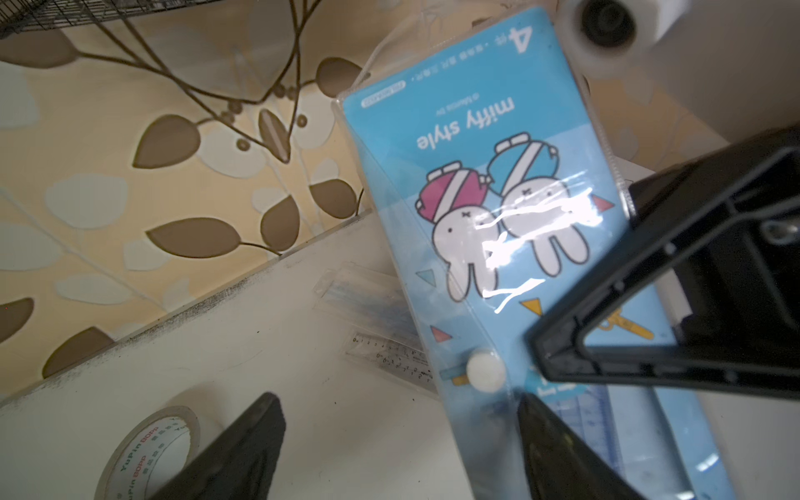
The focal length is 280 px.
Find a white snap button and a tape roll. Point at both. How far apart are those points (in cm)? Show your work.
White snap button: pixel (484, 371), depth: about 9.6 cm
Tape roll: pixel (151, 451), depth: about 30.3 cm
Gap across the image: about 34.3 cm
Depth gap = 30.3 - 9.6 = 20.7 cm
Distance = sqrt(gap across the image^2 + depth gap^2) = sqrt(34.3^2 + 20.7^2) = 40.1 cm
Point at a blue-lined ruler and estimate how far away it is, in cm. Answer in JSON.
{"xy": [592, 415], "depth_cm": 9.6}
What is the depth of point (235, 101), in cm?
36.6
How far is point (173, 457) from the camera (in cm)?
31.3
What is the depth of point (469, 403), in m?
0.10
